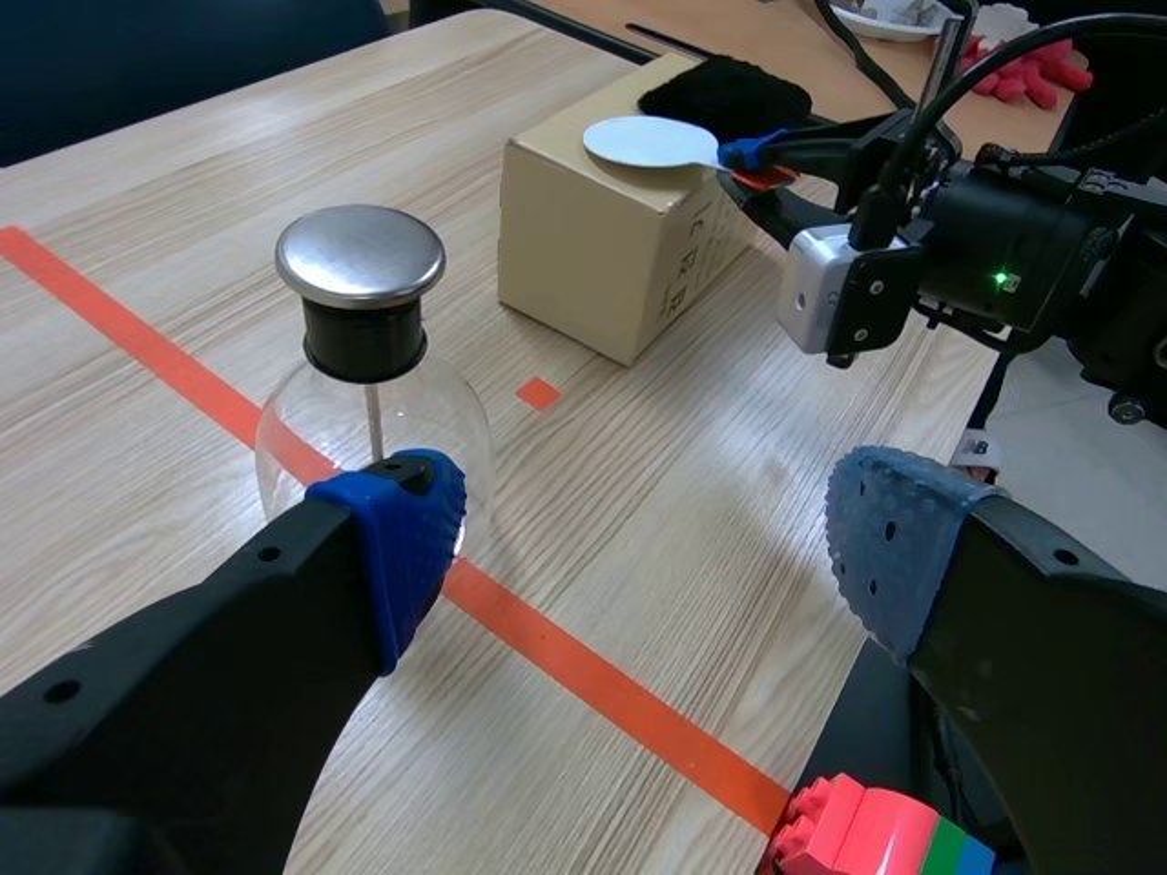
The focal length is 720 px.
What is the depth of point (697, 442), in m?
0.386
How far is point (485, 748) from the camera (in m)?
0.273
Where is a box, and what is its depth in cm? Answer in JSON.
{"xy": [609, 247], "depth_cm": 36.6}
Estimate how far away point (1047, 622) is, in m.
0.084
